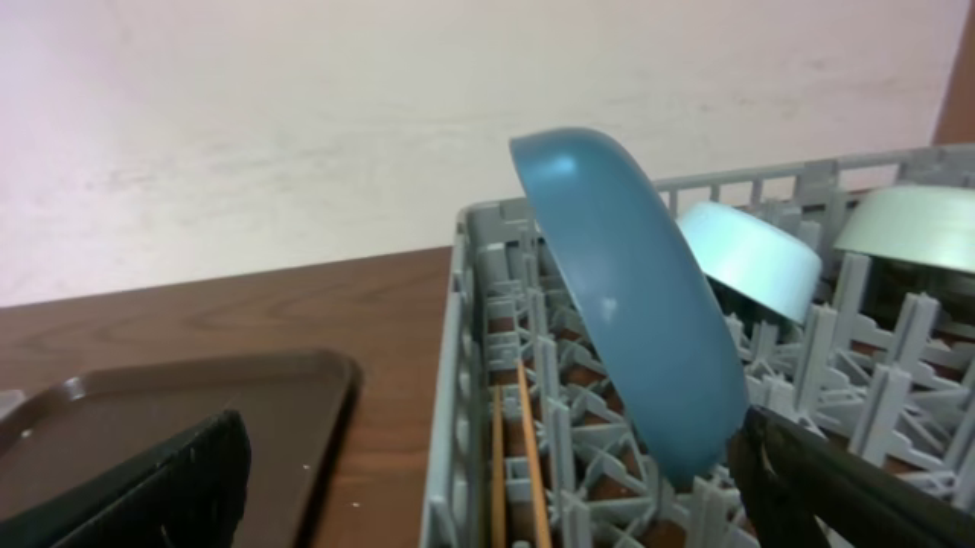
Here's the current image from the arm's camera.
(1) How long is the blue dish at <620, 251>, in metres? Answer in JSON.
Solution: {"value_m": 0.155}
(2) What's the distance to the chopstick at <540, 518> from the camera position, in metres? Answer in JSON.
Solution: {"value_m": 0.268}
